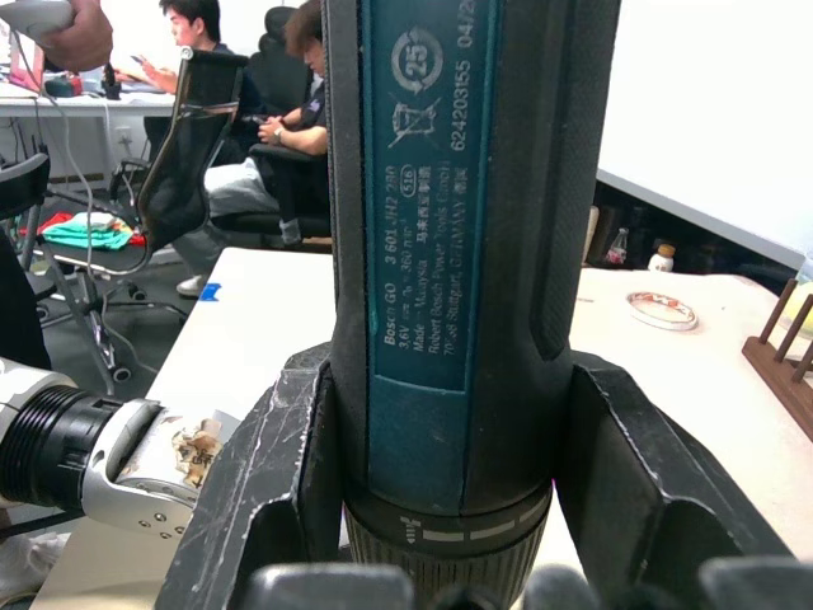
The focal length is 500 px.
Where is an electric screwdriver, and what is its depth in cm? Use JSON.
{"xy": [466, 200], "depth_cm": 5.9}
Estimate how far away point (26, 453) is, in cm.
21.9
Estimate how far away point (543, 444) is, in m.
0.075
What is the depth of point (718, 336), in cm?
58.8
